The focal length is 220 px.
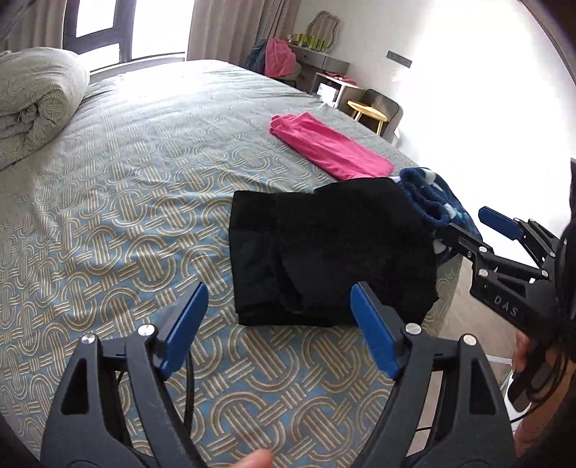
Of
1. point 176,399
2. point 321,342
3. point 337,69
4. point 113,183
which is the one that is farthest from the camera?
point 337,69

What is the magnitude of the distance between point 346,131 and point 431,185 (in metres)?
0.35

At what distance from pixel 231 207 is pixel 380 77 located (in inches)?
80.33

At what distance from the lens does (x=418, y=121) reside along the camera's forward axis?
1.47m

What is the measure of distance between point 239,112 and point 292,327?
53.1 centimetres

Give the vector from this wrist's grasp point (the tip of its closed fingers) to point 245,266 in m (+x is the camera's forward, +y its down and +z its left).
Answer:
(0.103, 0.004, 0.038)

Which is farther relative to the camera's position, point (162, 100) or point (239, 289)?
point (162, 100)

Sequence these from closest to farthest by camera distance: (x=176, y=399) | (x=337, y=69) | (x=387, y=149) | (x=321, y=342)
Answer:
(x=176, y=399) < (x=321, y=342) < (x=387, y=149) < (x=337, y=69)

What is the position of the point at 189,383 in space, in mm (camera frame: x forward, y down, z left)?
(154, 140, 84)

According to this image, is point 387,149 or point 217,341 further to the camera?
point 387,149

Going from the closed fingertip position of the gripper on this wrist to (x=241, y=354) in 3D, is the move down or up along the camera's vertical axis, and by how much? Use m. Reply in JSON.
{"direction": "down", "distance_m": 0.084}

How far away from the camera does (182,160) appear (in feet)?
1.16

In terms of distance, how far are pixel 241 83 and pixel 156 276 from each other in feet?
2.65

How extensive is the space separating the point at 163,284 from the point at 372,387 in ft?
0.85

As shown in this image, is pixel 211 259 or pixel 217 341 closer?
pixel 217 341

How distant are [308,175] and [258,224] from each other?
17.1cm

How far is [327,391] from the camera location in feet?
0.57

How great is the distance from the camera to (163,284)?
217 mm

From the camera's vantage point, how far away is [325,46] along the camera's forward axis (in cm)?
162.2

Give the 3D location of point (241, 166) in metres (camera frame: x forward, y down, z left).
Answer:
(0.373, -0.113, 0.071)

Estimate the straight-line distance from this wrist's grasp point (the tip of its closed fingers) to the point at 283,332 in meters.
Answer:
0.11

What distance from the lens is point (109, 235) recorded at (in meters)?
0.23

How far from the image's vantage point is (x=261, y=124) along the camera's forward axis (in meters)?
0.49

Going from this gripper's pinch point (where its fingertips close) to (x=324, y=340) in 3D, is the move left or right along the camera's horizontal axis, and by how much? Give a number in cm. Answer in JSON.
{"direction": "right", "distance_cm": 4.6}

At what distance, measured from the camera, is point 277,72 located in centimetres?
173.7

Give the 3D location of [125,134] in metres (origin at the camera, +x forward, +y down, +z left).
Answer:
(0.387, -0.225, 0.366)

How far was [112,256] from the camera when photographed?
0.22 metres
